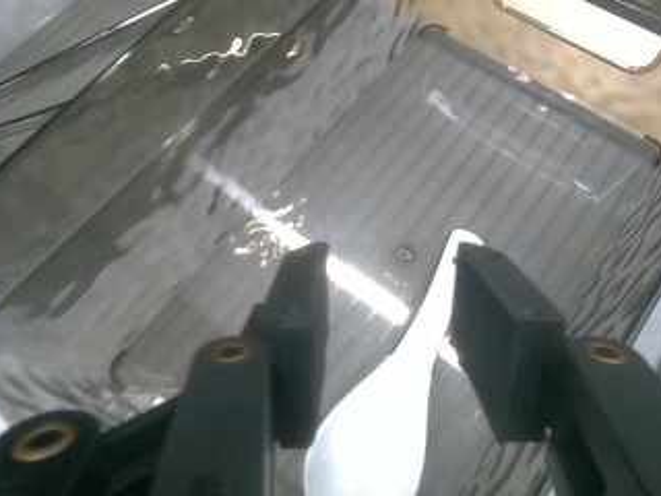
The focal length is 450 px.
By my estimate, the white spoon at (399, 397) is 0.177 m from the camera.
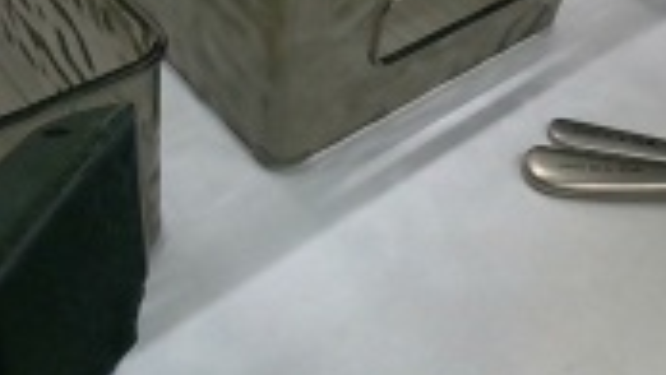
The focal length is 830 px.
By my estimate, the spot at (472, 220) is 0.270 m from the camera.
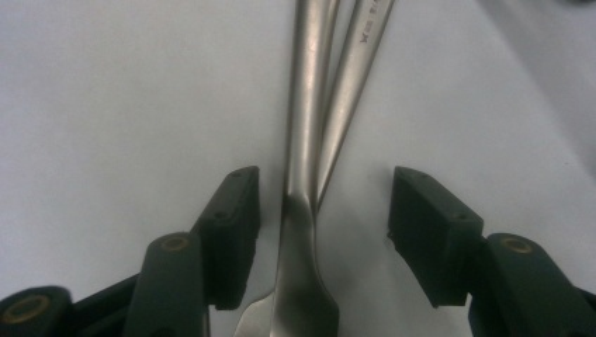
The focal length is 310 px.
By my estimate, the spot at (59, 136) is 0.114 m from the camera.
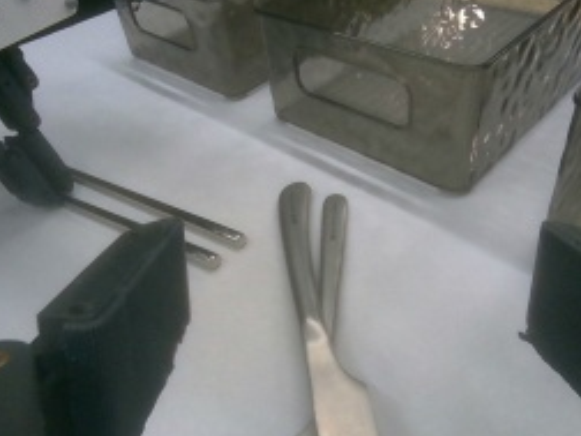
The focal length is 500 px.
By my estimate, the spot at (104, 79) is 0.432 m from the camera.
